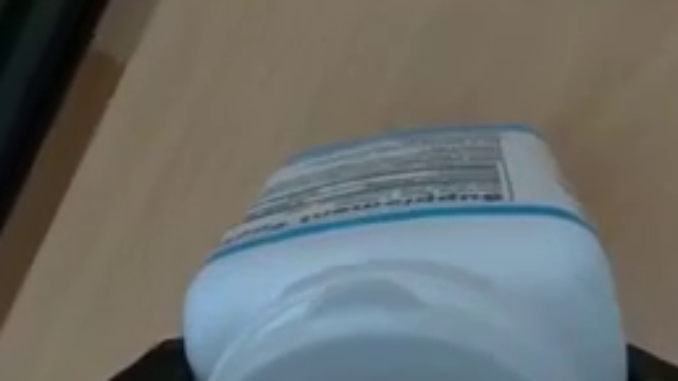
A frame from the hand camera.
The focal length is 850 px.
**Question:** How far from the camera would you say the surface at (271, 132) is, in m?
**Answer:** 0.152 meters or so.

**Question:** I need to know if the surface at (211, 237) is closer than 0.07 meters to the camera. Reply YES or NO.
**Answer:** NO

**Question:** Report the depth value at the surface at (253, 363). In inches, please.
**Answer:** It's roughly 2.9 inches from the lens.

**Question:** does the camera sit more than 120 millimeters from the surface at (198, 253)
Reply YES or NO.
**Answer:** YES

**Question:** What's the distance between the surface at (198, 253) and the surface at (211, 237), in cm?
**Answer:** roughly 0.4 centimeters

